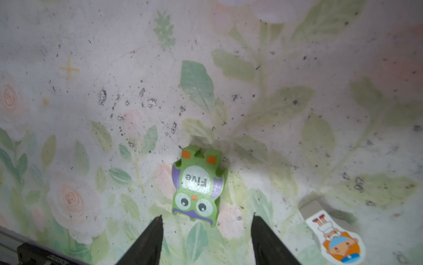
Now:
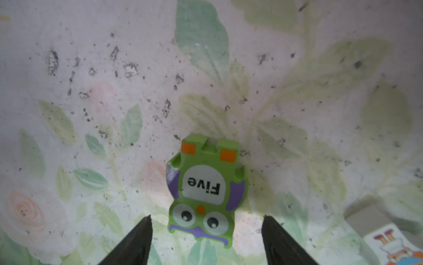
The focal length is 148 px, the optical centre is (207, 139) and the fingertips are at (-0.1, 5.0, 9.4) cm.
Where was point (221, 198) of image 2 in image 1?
[207, 189]
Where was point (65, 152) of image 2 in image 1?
[104, 156]
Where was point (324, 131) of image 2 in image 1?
[278, 145]
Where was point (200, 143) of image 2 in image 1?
[194, 151]
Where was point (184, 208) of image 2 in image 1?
[183, 196]
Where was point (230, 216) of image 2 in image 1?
[214, 202]
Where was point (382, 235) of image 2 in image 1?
[317, 219]
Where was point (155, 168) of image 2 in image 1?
[165, 169]
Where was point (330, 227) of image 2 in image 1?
[289, 216]
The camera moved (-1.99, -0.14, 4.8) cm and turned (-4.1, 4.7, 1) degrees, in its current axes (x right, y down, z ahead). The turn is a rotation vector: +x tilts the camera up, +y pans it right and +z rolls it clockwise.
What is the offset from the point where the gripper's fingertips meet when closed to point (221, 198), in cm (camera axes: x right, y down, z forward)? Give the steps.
In image 1: (207, 189)
Lens distortion: small
With the camera's turn undone = (207, 189) rotated by (4.1, -4.7, -1) degrees = (196, 178)
Parallax in x = 196 - 221 = -25 px
Pixels from centre = 196 - 207 = -11 px
Depth = (focal length * move right - pixels from centre * move ahead) / parallax = (148 * (-1.99) - (-11) * 4.8) / (-25) = (-294.52 - (-52.8)) / (-25) = -241.72 / (-25) = 9.7 cm
Right of the camera ≈ 0.9 cm
Down from the camera ≈ 3.5 cm
From the fingertips = (right, down, depth) - fingertips = (0.9, 3.5, 9.7) - (-0.1, 5.0, 9.4) = (1.0, -1.5, 0.3) cm
Between the fingers? maybe
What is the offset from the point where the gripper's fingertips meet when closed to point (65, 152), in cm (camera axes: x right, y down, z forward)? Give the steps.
In image 1: (104, 156)
Lens distortion: small
With the camera's turn undone = (104, 156) rotated by (4.1, -4.7, -1) degrees = (86, 148)
Parallax in x = 86 - 65 = 21 px
Pixels from centre = 86 - 207 = -121 px
Depth = (focal length * move right - pixels from centre * move ahead) / parallax = (148 * (-1.99) - (-121) * 4.8) / 21 = (-294.52 - (-580.8)) / 21 = 286.28 / 21 = 13.6 cm
Right of the camera ≈ -13.1 cm
Down from the camera ≈ 1.0 cm
From the fingertips = (right, down, depth) - fingertips = (-13.1, 1.0, 13.6) - (-0.1, 5.0, 9.4) = (-13.0, -4.0, 4.2) cm
Between the fingers? no
